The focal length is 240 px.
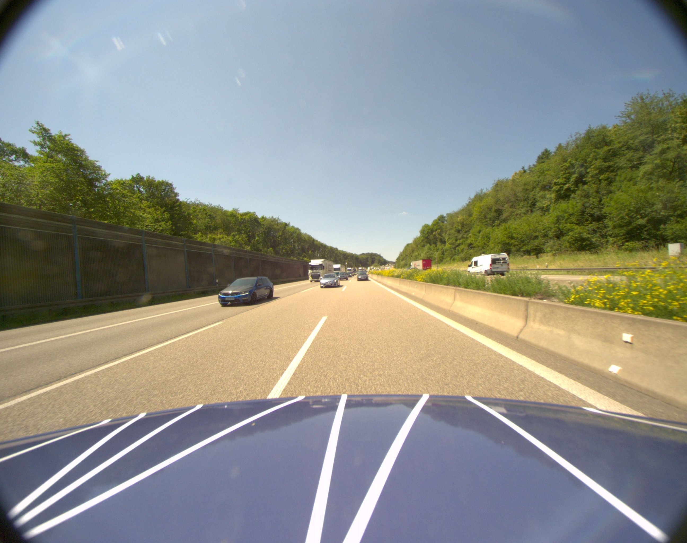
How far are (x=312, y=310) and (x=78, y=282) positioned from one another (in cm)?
1264

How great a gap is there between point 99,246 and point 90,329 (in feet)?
25.9

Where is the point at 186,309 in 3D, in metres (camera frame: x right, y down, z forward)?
(-8.43, 1.86, 12.83)

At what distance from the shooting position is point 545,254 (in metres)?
35.6

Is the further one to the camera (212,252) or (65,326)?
(212,252)

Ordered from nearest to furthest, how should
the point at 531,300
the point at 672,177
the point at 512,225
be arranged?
the point at 531,300 < the point at 672,177 < the point at 512,225

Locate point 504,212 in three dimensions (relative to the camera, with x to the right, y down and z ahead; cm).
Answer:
(3980, -1533, 6000)

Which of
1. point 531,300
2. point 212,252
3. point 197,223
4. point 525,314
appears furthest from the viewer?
point 197,223

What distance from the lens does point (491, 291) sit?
699cm

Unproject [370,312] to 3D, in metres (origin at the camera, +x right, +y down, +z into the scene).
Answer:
(1.03, 1.52, 9.50)

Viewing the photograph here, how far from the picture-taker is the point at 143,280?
16.3 m

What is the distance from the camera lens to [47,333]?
8.12 m

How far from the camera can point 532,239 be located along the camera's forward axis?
42661mm

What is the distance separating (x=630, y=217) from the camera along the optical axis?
88.5 feet

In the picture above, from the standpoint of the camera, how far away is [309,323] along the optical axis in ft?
26.5

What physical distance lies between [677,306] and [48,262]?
1989 centimetres

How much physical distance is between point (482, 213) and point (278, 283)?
70855 mm

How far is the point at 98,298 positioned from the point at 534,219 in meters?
55.4

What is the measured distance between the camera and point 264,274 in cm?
3708

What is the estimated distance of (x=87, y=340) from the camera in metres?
6.91

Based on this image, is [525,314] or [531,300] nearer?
[525,314]

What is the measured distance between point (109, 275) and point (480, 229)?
221 feet

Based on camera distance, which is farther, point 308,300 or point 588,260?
point 588,260
